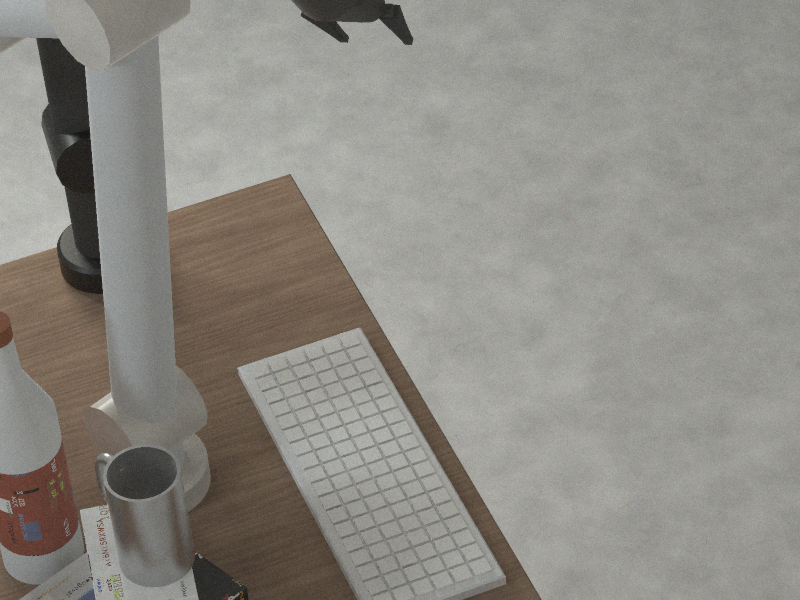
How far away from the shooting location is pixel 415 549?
2620mm

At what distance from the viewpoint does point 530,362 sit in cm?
367.4

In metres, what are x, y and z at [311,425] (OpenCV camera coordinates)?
(-0.085, 0.120, 2.741)

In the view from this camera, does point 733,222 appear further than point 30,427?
Yes

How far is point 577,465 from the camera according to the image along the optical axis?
354.0 centimetres

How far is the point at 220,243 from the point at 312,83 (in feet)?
3.851

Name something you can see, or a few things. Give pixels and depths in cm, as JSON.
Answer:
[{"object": "keyboard", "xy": [369, 473], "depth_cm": 269.5}]

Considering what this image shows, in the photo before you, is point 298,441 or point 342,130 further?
point 342,130

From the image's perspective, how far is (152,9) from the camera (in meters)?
2.239

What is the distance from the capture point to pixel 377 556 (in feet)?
8.585

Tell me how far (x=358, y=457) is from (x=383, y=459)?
2.4cm

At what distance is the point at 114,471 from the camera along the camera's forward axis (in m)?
2.414

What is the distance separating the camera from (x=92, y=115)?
2335 millimetres

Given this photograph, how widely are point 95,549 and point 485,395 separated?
121.8 cm

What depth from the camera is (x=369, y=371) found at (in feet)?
9.160

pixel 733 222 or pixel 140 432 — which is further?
pixel 733 222

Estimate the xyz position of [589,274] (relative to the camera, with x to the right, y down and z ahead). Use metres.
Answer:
(0.251, -0.034, 3.785)

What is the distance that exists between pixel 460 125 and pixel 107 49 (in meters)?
1.820
